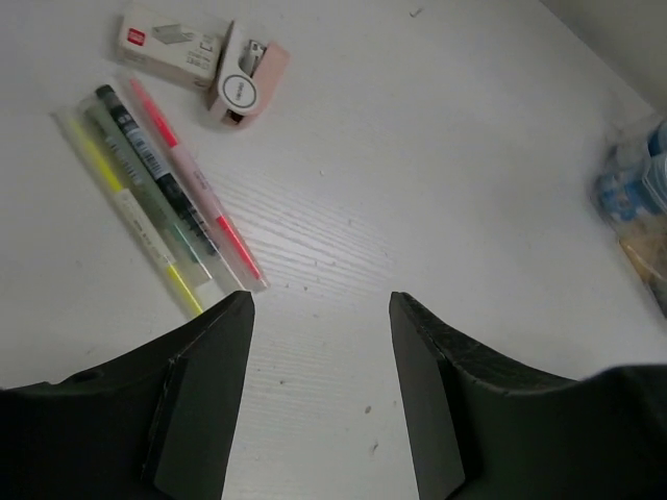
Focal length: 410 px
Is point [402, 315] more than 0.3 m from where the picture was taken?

No

